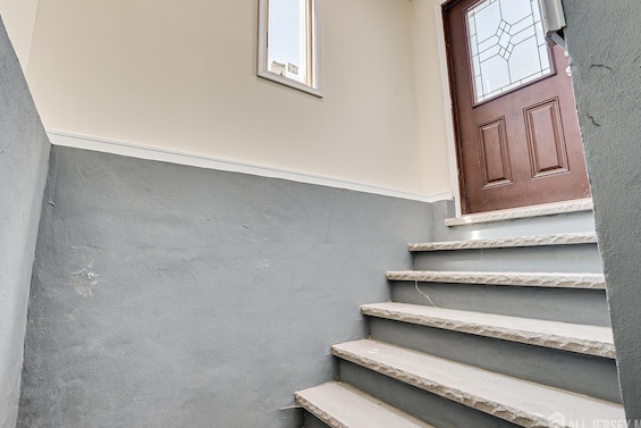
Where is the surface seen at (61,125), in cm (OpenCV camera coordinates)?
(-100, -34, 116)

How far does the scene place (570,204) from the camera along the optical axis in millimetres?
1597

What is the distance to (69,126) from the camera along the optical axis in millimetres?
1169

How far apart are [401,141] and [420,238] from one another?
2.47 feet

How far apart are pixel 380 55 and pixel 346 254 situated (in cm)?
161

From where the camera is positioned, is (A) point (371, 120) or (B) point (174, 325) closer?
(B) point (174, 325)

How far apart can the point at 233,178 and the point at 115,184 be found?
0.46 meters

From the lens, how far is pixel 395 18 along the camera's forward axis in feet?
8.50

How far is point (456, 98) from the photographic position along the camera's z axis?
2.44 meters

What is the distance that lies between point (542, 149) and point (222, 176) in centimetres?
194

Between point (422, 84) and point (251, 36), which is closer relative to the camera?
point (251, 36)

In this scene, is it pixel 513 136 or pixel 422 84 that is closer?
pixel 513 136

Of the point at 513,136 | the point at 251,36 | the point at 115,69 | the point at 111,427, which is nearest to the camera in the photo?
the point at 111,427

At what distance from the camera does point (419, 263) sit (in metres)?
2.01

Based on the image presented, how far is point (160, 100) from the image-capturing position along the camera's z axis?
138 cm

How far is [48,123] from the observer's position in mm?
1135

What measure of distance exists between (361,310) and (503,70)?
1.92m

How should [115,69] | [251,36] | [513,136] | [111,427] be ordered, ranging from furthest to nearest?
[513,136] → [251,36] → [115,69] → [111,427]

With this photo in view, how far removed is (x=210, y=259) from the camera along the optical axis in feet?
4.27

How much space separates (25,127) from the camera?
75 cm

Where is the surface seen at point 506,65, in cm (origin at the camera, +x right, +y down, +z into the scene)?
(128, -103, 223)

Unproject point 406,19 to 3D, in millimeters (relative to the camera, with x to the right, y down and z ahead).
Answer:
(730, -1659, 2692)

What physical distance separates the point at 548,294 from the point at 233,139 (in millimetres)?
1502
